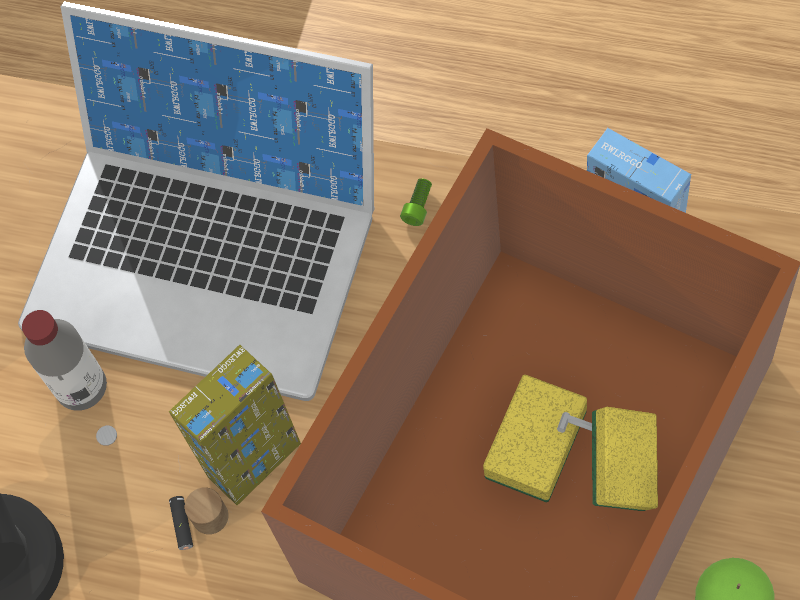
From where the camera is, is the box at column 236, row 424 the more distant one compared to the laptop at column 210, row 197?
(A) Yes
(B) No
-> B
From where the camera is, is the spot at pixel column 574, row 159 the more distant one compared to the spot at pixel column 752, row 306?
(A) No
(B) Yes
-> B
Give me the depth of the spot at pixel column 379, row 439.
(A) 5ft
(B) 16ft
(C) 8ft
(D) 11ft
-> A
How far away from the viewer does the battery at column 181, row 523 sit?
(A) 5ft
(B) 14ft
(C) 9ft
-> A
